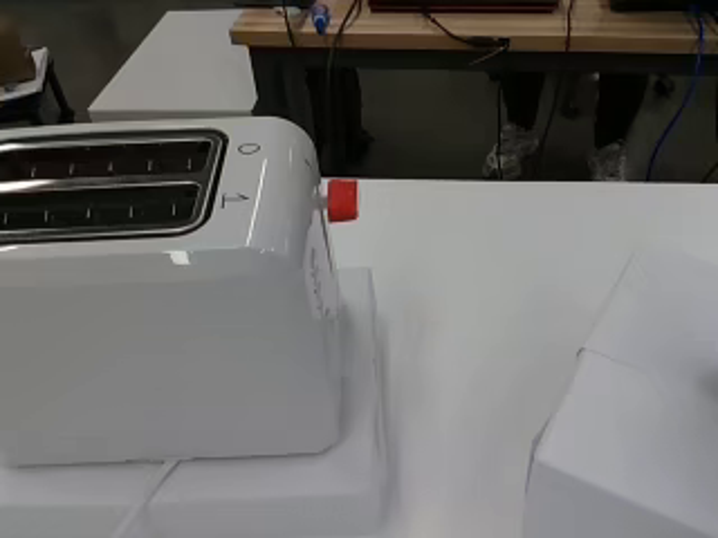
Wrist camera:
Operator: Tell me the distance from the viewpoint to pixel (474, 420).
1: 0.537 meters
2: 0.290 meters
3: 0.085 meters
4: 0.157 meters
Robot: 1: 0.537 meters
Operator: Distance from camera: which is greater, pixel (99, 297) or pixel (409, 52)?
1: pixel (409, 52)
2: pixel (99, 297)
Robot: 1: pixel (409, 52)
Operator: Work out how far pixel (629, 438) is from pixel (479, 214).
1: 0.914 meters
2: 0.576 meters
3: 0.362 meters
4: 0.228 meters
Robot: 3: 0.362 meters
